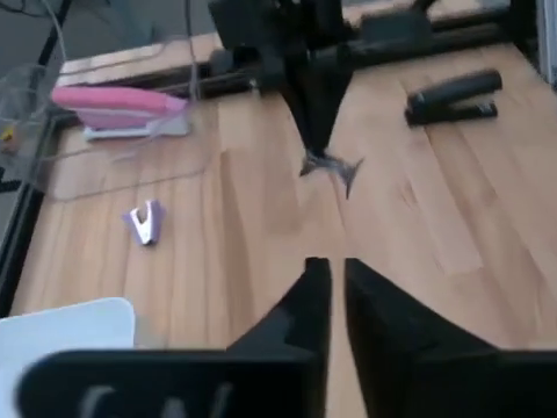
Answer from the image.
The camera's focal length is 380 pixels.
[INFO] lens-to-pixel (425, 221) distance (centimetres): 41.8
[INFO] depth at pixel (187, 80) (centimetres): 61.3
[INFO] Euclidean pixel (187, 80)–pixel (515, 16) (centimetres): 51.6
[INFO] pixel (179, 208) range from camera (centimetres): 48.5
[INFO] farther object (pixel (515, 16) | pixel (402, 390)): pixel (515, 16)
